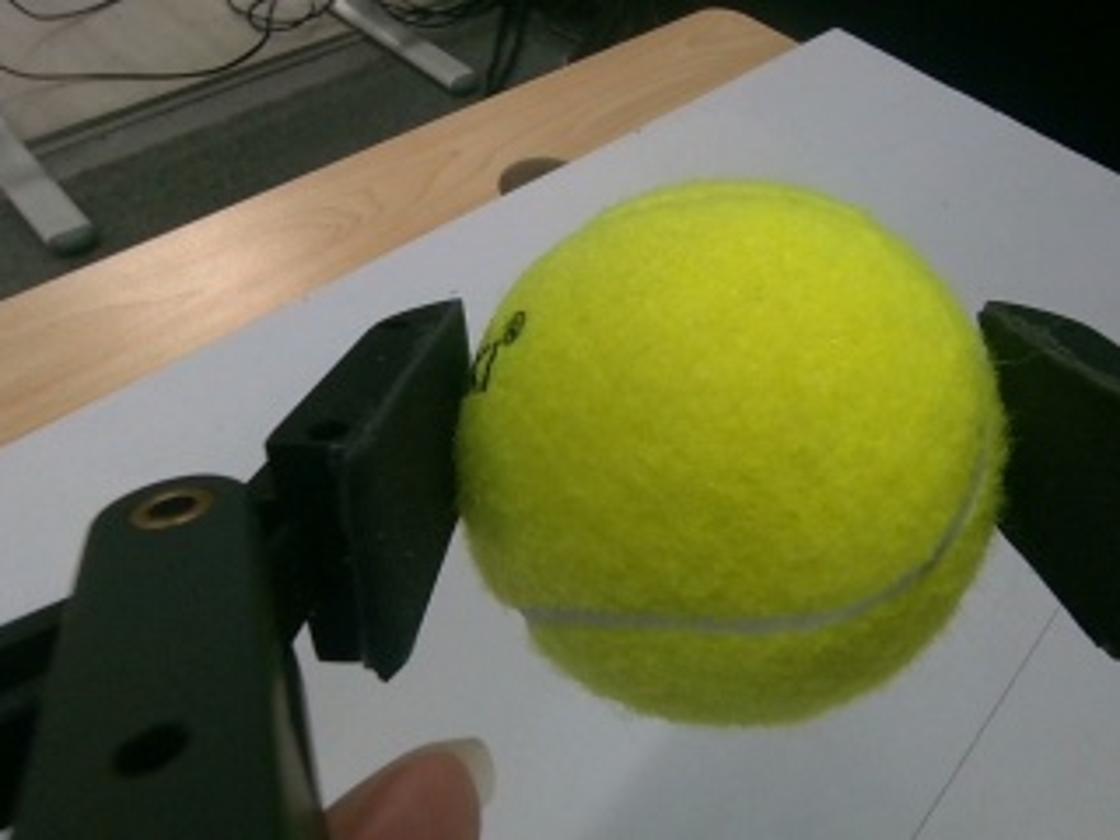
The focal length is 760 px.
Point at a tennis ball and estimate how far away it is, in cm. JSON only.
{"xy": [729, 432], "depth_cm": 8.0}
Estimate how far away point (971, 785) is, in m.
0.226
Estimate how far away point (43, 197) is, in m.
1.211
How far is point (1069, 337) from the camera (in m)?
0.097
